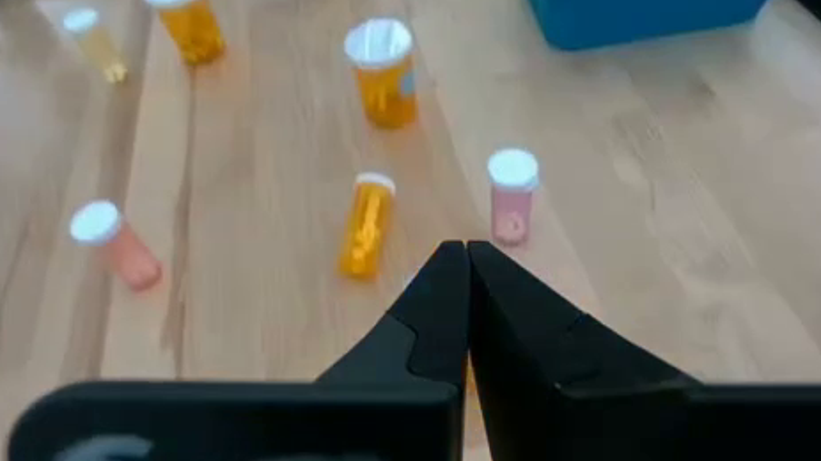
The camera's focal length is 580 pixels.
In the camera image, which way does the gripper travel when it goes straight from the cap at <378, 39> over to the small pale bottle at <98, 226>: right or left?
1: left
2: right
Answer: 1
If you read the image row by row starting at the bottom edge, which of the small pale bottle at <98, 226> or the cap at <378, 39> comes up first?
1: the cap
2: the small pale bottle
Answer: 2
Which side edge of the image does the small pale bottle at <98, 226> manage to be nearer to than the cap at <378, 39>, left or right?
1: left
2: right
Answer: 1
